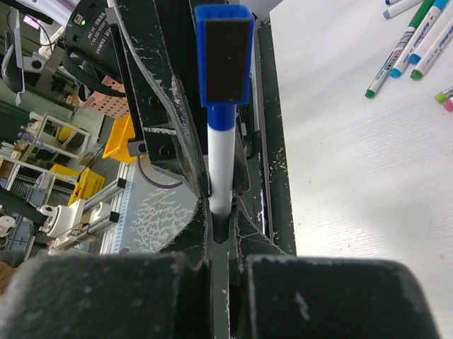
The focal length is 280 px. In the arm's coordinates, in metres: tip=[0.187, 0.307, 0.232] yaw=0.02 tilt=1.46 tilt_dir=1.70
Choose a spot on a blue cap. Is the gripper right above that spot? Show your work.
Blue cap: at (415, 58)
Where the gripper would land: (223, 201)
Offset right in the image ≈ 0.114 m
Offset up in the image ≈ 0.222 m
Image right, in the arm's axes = (cos(yaw), sin(yaw)) = (cos(0.02), sin(0.02)) = (1.000, 0.020)
Image up, in the arm's axes = (-sin(yaw), cos(yaw)) = (-0.020, 1.000)
Move = offset right × image right + offset up × image up = 0.114 × (1.000, 0.020) + 0.222 × (-0.020, 1.000) = (0.110, 0.224) m
Target = tip + move = (0.187, 0.307) + (0.110, 0.224) = (0.297, 0.531) m
Distance to move = √(0.110² + 0.224²) = 0.250 m
Lined up (within 0.02 m)? 0.250 ≥ 0.02, so no
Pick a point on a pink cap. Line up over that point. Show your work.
Pink cap: at (449, 104)
Where the gripper would land: (223, 201)
Offset right in the image ≈ 0.121 m
Offset up in the image ≈ 0.144 m
Image right, in the arm's axes = (cos(yaw), sin(yaw)) = (cos(0.02), sin(0.02)) = (1.000, 0.020)
Image up, in the arm's axes = (-sin(yaw), cos(yaw)) = (-0.020, 1.000)
Move = offset right × image right + offset up × image up = 0.121 × (1.000, 0.020) + 0.144 × (-0.020, 1.000) = (0.118, 0.146) m
Target = tip + move = (0.187, 0.307) + (0.118, 0.146) = (0.305, 0.453) m
Distance to move = √(0.118² + 0.146²) = 0.188 m
Lined up before moving (within 0.02 m)? 0.188 ≥ 0.02, so no
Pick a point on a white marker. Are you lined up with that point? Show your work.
White marker: at (439, 44)
Where the gripper would land: (223, 201)
Offset right in the image ≈ 0.138 m
Offset up in the image ≈ 0.222 m
Image right, in the arm's axes = (cos(yaw), sin(yaw)) = (cos(0.02), sin(0.02)) = (1.000, 0.020)
Image up, in the arm's axes = (-sin(yaw), cos(yaw)) = (-0.020, 1.000)
Move = offset right × image right + offset up × image up = 0.138 × (1.000, 0.020) + 0.222 × (-0.020, 1.000) = (0.134, 0.225) m
Target = tip + move = (0.187, 0.307) + (0.134, 0.225) = (0.321, 0.532) m
Distance to move = √(0.134² + 0.225²) = 0.262 m
Lined up (within 0.02 m)? 0.262 ≥ 0.02, so no
